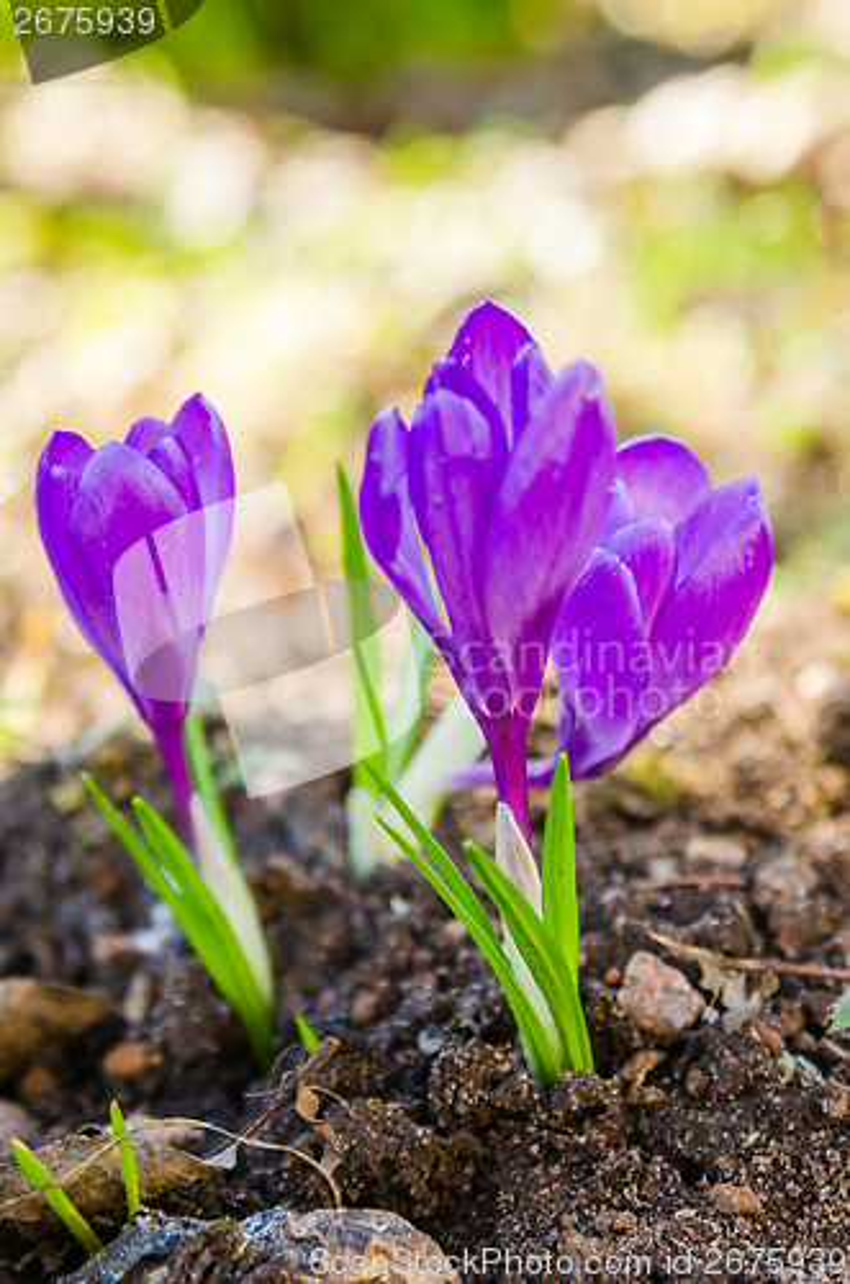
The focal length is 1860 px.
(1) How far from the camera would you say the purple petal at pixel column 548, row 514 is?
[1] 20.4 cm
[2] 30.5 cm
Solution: 1
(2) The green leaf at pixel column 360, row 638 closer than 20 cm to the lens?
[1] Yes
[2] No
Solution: 2
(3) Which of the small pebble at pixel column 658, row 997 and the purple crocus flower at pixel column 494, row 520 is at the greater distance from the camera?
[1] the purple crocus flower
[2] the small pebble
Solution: 2
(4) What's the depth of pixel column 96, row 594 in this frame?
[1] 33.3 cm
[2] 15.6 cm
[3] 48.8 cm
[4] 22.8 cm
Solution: 4
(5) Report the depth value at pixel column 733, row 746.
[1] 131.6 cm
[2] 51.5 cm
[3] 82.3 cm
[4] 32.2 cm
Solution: 4
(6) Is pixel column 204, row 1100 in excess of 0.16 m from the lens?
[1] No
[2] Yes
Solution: 2
